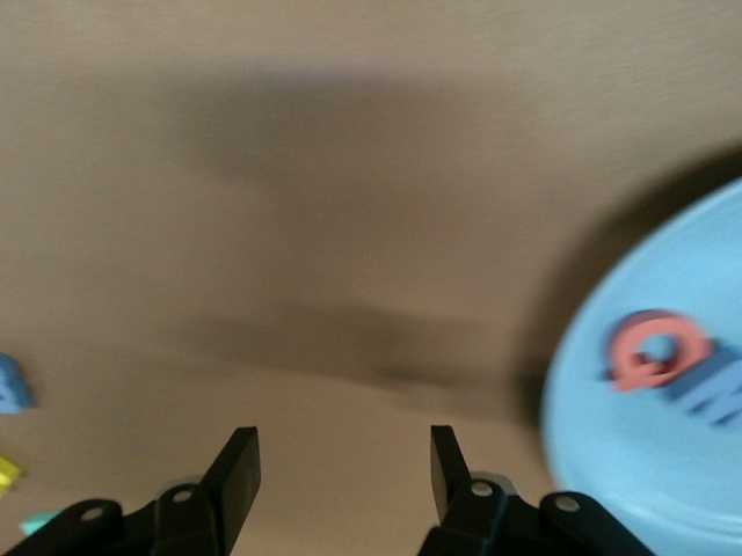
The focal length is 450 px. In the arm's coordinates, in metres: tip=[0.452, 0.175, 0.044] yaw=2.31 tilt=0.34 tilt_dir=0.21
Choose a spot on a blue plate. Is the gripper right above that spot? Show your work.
Blue plate: at (655, 452)
Where the gripper would land: (367, 367)
Gap right in the picture ≈ 0.129 m
Gap up in the picture ≈ -0.029 m
Picture right, in the arm's axes = (cos(yaw), sin(yaw)) = (cos(2.31), sin(2.31)) = (-0.674, 0.739)
Picture up, in the arm's axes = (-sin(yaw), cos(yaw)) = (-0.739, -0.674)
Move = gap right × picture right + gap up × picture up = 0.129 × (-0.674, 0.739) + (-0.029) × (-0.739, -0.674) = (-0.066, 0.115) m
New position = tip + move = (0.452, 0.175) + (-0.066, 0.115) = (0.386, 0.290) m
Length of the move = √((-0.066)² + 0.115²) = 0.133 m
Lined up (within 0.02 m)? 0.133 ≥ 0.02, so no
